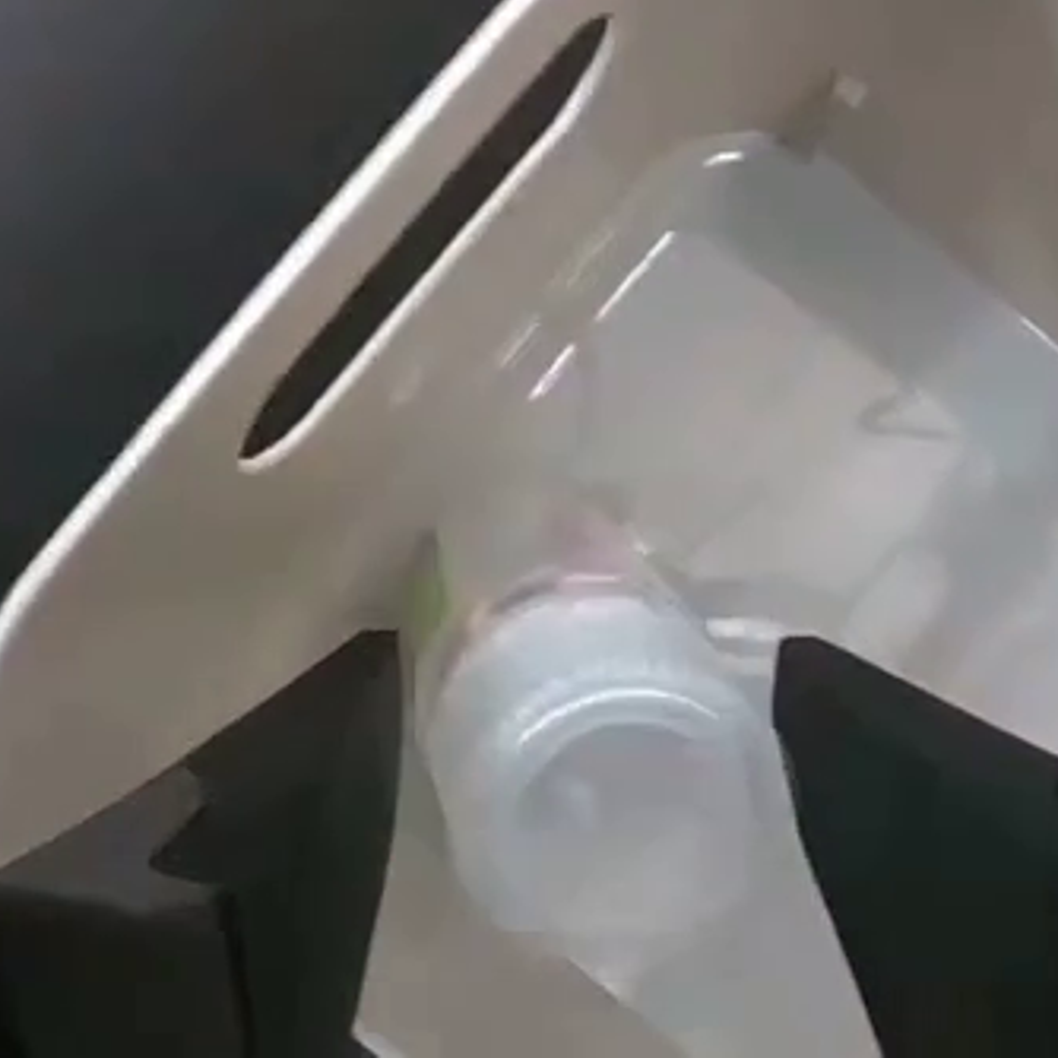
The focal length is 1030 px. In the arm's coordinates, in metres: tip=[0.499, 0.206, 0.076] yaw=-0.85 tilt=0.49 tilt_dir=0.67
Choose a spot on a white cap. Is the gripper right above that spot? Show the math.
White cap: at (584, 780)
Going straight down, the gripper lands at: (594, 675)
Offset right in the picture ≈ -0.002 m
Offset up in the picture ≈ -0.009 m
Picture right, in the arm's axes = (cos(yaw), sin(yaw)) = (cos(-0.85), sin(-0.85)) = (0.660, -0.751)
Picture up, in the arm's axes = (-sin(yaw), cos(yaw)) = (0.751, 0.660)
Move = offset right * picture right + offset up * picture up = -0.002 * (0.660, -0.751) + (-0.009) * (0.751, 0.660) = (-0.008, -0.004) m
Goal = tip + move = (0.499, 0.206) + (-0.008, -0.004) = (0.491, 0.202) m
Length of the move = sqrt((-0.008)^2 + (-0.004)^2) = 0.009 m
Lined up (within 0.02 m)? 0.009 < 0.02, so yes
